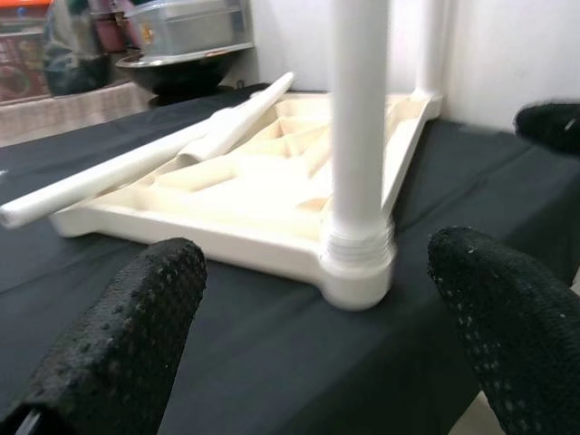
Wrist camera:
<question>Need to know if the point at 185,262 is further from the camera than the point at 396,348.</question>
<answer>No</answer>
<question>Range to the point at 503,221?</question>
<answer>348 mm</answer>
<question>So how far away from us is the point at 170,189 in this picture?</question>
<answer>409 mm</answer>
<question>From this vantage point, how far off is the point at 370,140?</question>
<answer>234 mm</answer>
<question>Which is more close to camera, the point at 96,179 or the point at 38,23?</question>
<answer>The point at 96,179</answer>
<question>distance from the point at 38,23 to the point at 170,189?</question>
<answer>984 mm</answer>
